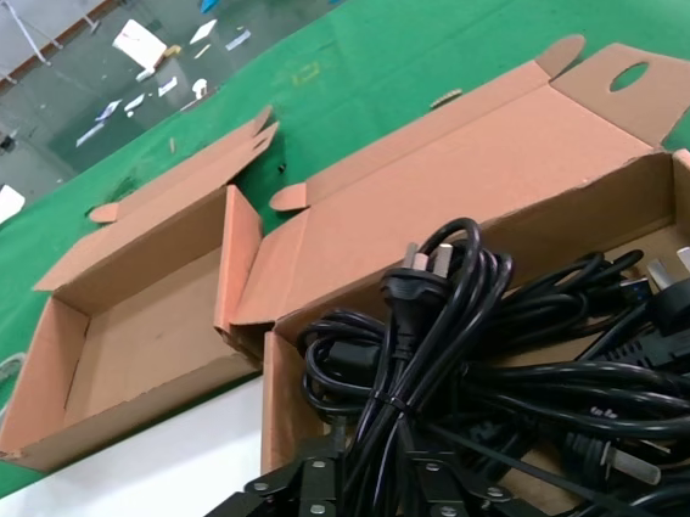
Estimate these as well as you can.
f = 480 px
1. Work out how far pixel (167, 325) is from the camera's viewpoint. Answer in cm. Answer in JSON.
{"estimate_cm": 45.8}
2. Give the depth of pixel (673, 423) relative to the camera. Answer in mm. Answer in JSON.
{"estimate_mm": 170}
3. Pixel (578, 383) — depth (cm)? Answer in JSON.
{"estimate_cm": 20.4}
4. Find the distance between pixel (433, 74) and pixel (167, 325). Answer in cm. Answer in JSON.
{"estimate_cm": 36.6}
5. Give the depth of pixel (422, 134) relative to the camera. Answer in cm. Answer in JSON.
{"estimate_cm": 42.0}
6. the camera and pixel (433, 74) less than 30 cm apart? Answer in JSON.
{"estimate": false}
